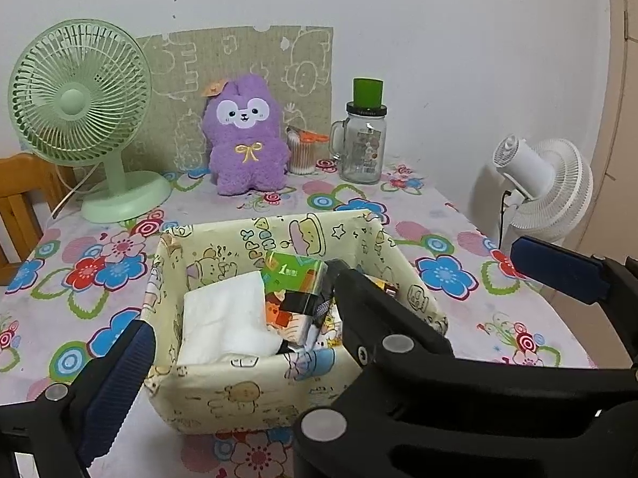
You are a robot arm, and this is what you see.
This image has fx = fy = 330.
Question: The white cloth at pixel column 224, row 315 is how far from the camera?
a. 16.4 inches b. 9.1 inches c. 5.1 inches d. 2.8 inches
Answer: b. 9.1 inches

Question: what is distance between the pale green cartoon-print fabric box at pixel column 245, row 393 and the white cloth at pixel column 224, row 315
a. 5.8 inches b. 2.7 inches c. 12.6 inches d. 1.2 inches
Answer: b. 2.7 inches

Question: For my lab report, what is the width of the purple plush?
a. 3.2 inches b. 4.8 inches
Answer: b. 4.8 inches

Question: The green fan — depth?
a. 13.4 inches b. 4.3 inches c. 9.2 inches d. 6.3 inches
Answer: a. 13.4 inches

